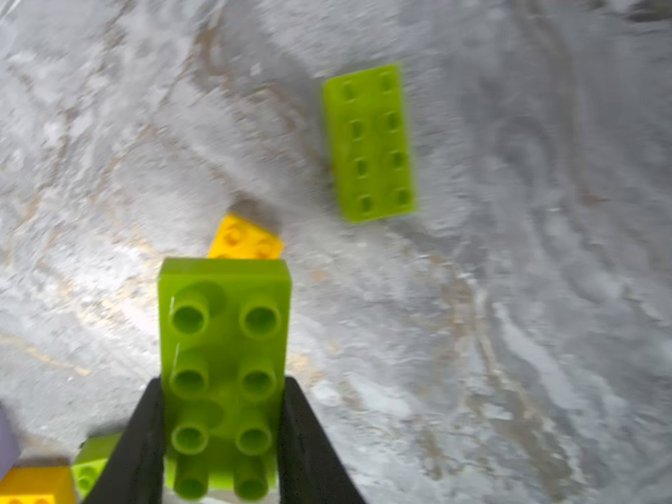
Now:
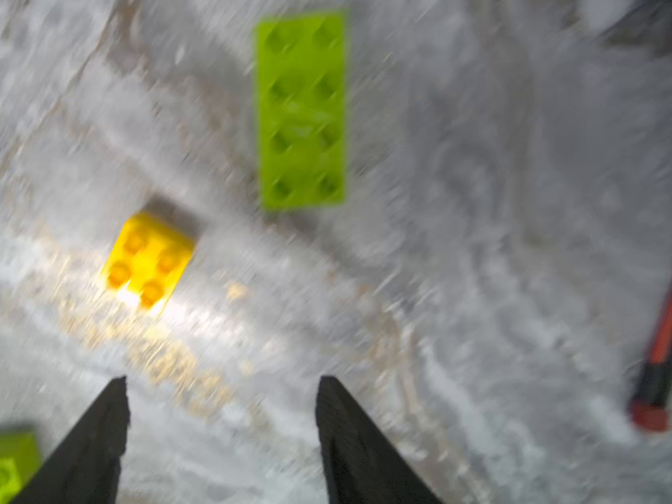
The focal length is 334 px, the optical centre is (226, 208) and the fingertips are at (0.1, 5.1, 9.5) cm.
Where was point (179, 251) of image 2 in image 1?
[271, 243]
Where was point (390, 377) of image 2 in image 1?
[469, 342]
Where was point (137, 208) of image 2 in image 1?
[224, 208]
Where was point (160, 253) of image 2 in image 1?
[256, 243]
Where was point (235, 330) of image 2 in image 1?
[320, 312]
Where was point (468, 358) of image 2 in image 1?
[541, 316]
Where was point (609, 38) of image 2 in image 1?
[634, 15]
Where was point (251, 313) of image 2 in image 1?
[334, 294]
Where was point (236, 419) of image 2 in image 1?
[327, 398]
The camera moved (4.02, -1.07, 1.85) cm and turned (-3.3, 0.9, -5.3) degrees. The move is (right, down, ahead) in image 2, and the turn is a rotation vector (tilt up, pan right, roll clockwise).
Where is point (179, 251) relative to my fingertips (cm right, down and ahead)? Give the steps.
In image 1: (271, 243)
Lens distortion: small
Corrected for the turn = (271, 243) rotated by (3.3, -0.9, 5.3) degrees = (263, 227)
Shift in x = 263 - 179 = 84 px
Pixels from centre = 263 - 226 = 37 px
Depth = (focal length * move right - pixels from centre * move ahead) / shift = (334 * 4.02 - 37 * 1.85) / 84 = (1342.68 - 68.45) / 84 = 1274.23 / 84 = 15.2 cm
Right of the camera = (x - centre x) * depth / focal length = (179 - 226) * 15.2 / 334 = -2.1 cm
Down from the camera = (y - centre y) * depth / focal length = (251 - 208) * 15.2 / 334 = 2.0 cm
Offset = (right, down, depth) - fingertips = (-2.1, 2.0, 15.2) - (0.1, 5.1, 9.5) = (-2.2, -3.1, 5.7) cm
Between the fingers? no
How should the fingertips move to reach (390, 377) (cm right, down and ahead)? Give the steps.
In image 1: (469, 342)
Lens distortion: small
Corrected for the turn = (469, 342) rotated by (3.3, -0.9, 5.3) degrees = (444, 340)
Shift in x = 444 - 390 = 54 px
Pixels from centre = 444 - 226 = 218 px
Depth = (focal length * move right - pixels from centre * move ahead) / shift = (334 * 4.02 - 218 * 1.85) / 54 = (1342.68 - 403.3) / 54 = 939.38 / 54 = 17.4 cm
Right of the camera ≈ 8.6 cm
Down from the camera ≈ 8.2 cm
Offset = (right, down, depth) - fingertips = (8.6, 8.2, 17.4) - (0.1, 5.1, 9.5) = (8.5, 3.1, 7.9) cm
Between the fingers? no
